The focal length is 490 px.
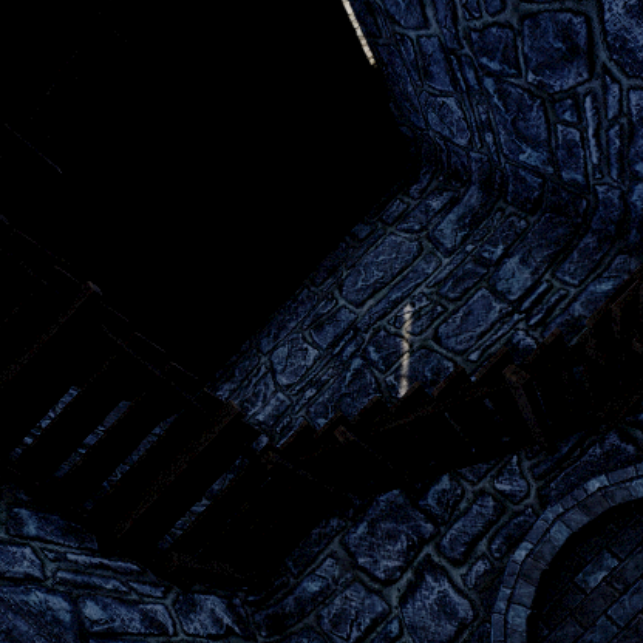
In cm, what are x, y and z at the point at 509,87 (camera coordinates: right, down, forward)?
(196, -238, 549)

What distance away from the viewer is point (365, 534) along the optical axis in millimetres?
5311

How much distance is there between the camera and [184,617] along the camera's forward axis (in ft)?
14.1

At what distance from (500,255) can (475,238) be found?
498mm

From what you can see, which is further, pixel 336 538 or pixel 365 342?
pixel 365 342

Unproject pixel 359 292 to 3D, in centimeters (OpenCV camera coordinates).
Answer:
(57, -37, 740)

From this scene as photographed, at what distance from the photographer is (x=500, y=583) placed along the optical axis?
4.38 metres

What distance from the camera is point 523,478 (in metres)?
4.82

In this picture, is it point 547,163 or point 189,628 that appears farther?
point 547,163

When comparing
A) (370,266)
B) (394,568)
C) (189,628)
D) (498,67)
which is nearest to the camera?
(189,628)

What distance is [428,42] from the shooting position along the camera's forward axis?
6.01 meters

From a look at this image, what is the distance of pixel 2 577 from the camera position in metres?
3.26

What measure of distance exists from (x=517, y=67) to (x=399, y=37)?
5.77ft

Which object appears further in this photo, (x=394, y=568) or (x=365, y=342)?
(x=365, y=342)

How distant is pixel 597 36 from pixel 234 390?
594cm

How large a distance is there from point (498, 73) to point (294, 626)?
20.6 feet

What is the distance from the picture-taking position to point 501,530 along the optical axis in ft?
15.2

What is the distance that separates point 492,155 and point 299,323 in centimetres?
349

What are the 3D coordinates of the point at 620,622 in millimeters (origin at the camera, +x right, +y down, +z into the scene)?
(2759, 2771, 4147)

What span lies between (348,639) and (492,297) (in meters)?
4.29

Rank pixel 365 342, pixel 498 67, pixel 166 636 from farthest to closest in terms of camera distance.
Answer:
pixel 365 342 > pixel 498 67 > pixel 166 636

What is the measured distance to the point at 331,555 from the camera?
17.6 feet

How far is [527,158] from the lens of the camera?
20.0ft
